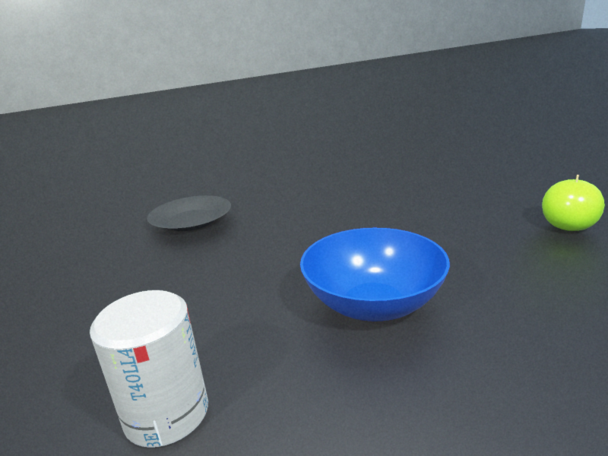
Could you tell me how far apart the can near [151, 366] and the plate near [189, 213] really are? 51.5 centimeters
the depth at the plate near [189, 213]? 82.7 centimeters
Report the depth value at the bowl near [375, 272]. 57.8 centimeters
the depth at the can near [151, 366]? 33.8 centimeters
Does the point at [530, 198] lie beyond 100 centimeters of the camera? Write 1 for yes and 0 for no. 0
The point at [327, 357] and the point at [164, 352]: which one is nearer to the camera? the point at [164, 352]
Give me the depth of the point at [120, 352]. 32.8 centimeters
